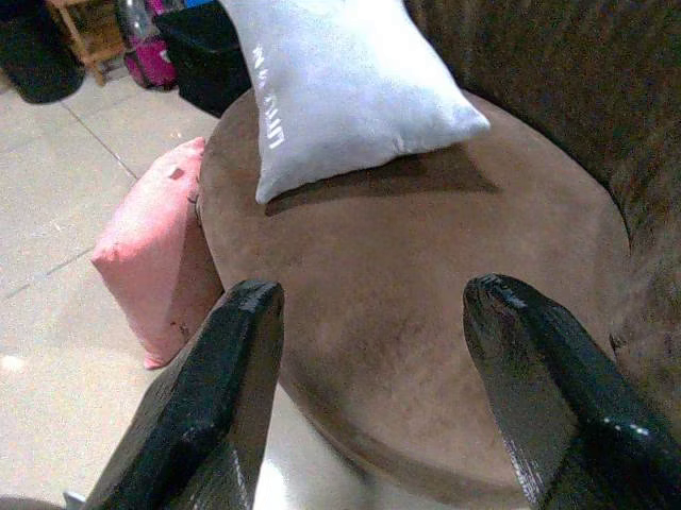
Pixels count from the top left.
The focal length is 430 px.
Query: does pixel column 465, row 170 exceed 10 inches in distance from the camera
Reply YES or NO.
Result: YES
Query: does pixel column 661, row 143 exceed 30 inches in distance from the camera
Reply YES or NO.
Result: NO
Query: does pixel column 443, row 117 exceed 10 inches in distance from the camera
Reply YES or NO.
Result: YES
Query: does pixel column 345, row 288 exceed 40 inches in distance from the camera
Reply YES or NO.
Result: NO
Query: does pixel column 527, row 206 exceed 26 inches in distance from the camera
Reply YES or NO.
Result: NO
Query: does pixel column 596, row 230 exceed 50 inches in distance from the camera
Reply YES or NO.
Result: NO
